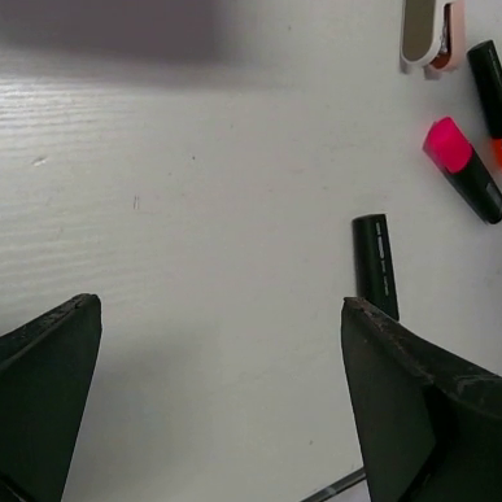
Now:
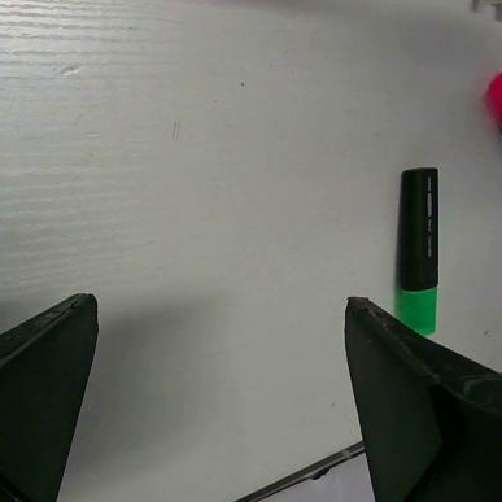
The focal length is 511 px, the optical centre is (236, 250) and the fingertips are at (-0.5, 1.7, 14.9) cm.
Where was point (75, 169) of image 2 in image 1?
[49, 243]
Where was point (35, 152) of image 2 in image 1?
[13, 232]
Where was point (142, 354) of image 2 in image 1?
[127, 400]
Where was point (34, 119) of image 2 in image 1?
[10, 205]
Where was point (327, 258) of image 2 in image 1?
[290, 304]
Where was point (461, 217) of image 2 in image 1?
[415, 256]
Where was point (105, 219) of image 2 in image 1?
[79, 285]
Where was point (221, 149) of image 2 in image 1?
[179, 215]
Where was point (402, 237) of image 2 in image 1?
[360, 278]
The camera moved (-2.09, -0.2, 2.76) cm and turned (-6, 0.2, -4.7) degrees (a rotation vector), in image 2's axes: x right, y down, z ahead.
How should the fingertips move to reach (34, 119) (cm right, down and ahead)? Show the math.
Same point in image 1: (10, 205)
Lens distortion: small
With the camera's turn undone = (10, 205) rotated by (6, -0.2, 4.7) degrees = (11, 131)
Parallax in x = 11 - 34 = -23 px
Pixels from centre = 11 - 236 = -225 px
Depth = (focal length * move right - pixels from centre * move ahead) / parallax = (511 * (-2.09) - (-225) * 2.76) / (-23) = (-1067.99 - (-621)) / (-23) = -446.99 / (-23) = 19.4 cm
Right of the camera = (x - centre x) * depth / focal length = (34 - 236) * 19.4 / 511 = -7.7 cm
Down from the camera = (y - centre y) * depth / focal length = (119 - 250) * 19.4 / 511 = -5.0 cm
From the fingertips = (right, down, depth) - fingertips = (-7.7, -5.0, 19.4) - (-0.5, 1.7, 14.9) = (-7.2, -6.7, 4.5) cm
Would the fingertips close on that exact spot? no
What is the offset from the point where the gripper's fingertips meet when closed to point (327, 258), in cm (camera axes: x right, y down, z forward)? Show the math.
Same point in image 1: (290, 304)
Lens distortion: small
With the camera's turn undone = (290, 304) rotated by (6, -0.2, 4.7) degrees = (285, 254)
Parallax in x = 285 - 327 = -42 px
Pixels from centre = 285 - 236 = 49 px
Depth = (focal length * move right - pixels from centre * move ahead) / parallax = (511 * (-2.09) - 49 * 2.76) / (-42) = (-1067.99 - 135.24) / (-42) = -1203.23 / (-42) = 28.6 cm
Right of the camera = (x - centre x) * depth / focal length = (327 - 236) * 28.6 / 511 = 5.1 cm
Down from the camera = (y - centre y) * depth / focal length = (258 - 250) * 28.6 / 511 = 0.4 cm
From the fingertips = (right, down, depth) - fingertips = (5.1, 0.4, 28.6) - (-0.5, 1.7, 14.9) = (5.6, -1.3, 13.7) cm
Would the fingertips close on that exact spot? no
